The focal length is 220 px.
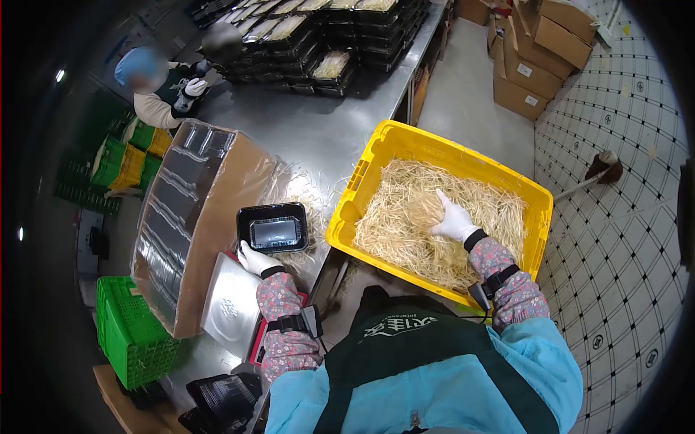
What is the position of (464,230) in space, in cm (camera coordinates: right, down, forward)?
(24.8, 3.6, 46.8)

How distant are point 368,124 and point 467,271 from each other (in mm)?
575

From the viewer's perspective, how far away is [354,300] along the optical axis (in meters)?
1.321

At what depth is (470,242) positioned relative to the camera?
0.444 meters

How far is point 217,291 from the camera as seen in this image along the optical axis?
57.2 cm

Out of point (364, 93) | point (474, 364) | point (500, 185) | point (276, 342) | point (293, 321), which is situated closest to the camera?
point (474, 364)

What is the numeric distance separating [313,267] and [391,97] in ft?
2.100

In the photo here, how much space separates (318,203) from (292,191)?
0.108m

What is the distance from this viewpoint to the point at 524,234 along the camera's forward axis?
533mm

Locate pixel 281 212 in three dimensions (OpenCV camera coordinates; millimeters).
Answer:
(-207, -7, 596)

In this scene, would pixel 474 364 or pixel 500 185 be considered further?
pixel 500 185

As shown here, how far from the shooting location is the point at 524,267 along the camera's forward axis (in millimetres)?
484

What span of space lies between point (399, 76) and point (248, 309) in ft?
3.139

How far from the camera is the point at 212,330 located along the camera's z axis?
540mm

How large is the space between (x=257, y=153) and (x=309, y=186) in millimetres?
199

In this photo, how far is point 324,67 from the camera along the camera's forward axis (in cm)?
65.2

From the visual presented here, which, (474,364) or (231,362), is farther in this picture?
(231,362)

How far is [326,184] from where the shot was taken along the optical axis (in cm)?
68.9

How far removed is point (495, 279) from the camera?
37.0cm

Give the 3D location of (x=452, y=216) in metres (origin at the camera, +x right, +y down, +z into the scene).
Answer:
(0.229, 0.006, 0.495)

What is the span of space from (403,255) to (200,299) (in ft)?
2.229

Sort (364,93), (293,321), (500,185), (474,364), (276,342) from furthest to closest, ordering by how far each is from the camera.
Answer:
(364,93) → (500,185) → (293,321) → (276,342) → (474,364)

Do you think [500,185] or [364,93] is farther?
[364,93]
